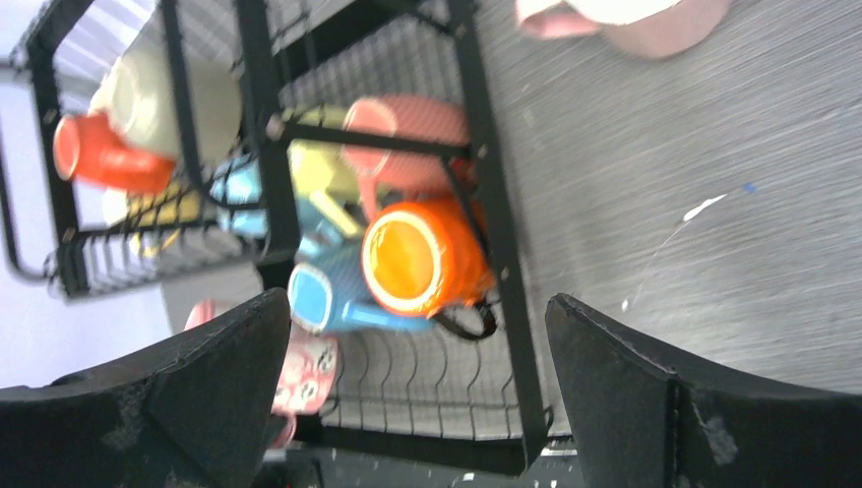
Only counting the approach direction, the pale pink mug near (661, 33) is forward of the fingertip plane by 16.6 centimeters.
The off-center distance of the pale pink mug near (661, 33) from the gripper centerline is 13.5 centimeters right.
